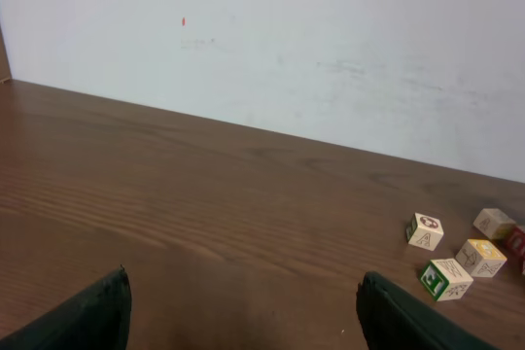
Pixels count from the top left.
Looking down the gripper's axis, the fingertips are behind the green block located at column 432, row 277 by 0.172 m.
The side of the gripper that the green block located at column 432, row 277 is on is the right.
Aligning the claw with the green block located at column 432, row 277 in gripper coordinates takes 0.192 m right and 0.162 m down.
